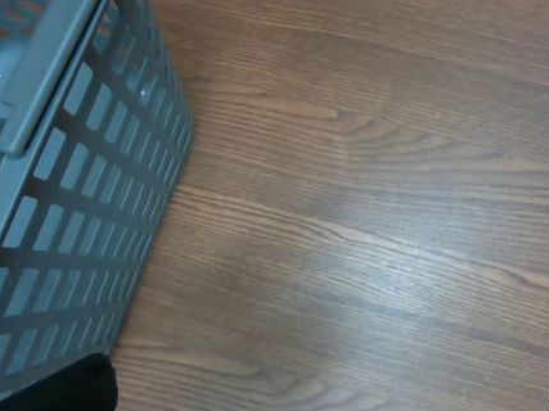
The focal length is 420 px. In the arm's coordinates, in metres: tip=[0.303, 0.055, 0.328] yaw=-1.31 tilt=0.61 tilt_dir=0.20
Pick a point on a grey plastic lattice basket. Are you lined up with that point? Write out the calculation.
Grey plastic lattice basket: pixel (54, 112)
Going straight down, the gripper lands at: (313, 314)
Offset right in the picture ≈ -0.122 m
Offset up in the picture ≈ 0.100 m
Picture right, in the arm's axes = (cos(yaw), sin(yaw)) = (cos(-1.31), sin(-1.31)) = (0.258, -0.966)
Picture up, in the arm's axes = (-sin(yaw), cos(yaw)) = (0.966, 0.258)
Move = offset right * picture right + offset up * picture up = -0.122 * (0.258, -0.966) + 0.100 * (0.966, 0.258) = (0.065, 0.144) m
New position = tip + move = (0.303, 0.055) + (0.065, 0.144) = (0.368, 0.199) m
Length of the move = sqrt(0.065^2 + 0.144^2) = 0.158 m
Lined up (within 0.02 m)? 0.158 >= 0.02, so no
